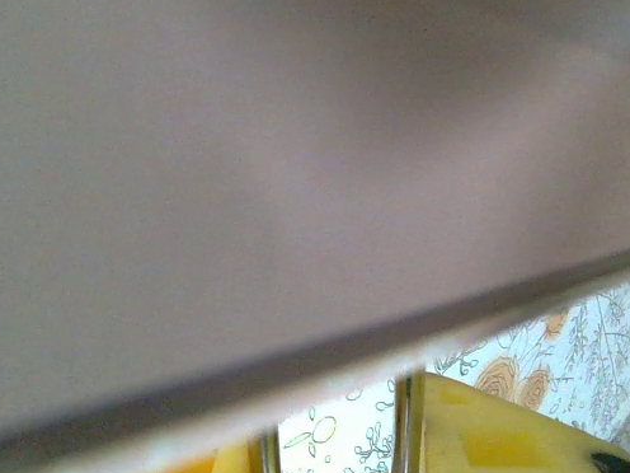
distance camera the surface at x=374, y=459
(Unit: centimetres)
roughly 17.1cm
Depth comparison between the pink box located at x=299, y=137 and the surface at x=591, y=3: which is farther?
the surface at x=591, y=3
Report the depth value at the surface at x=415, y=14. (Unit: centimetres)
roughly 13.2cm
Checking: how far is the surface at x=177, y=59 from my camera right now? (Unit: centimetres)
roughly 9.8cm
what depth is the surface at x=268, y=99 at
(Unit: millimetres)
roughly 111mm
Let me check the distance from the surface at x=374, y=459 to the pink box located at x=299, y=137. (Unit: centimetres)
roughly 11.6cm
